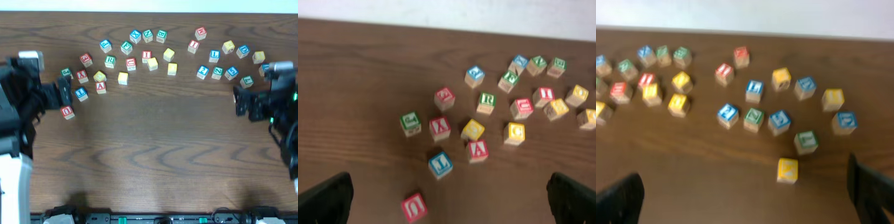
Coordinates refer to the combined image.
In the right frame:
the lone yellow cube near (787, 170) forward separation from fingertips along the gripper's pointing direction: 184 millimetres
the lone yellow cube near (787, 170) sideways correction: 76 millimetres to the right
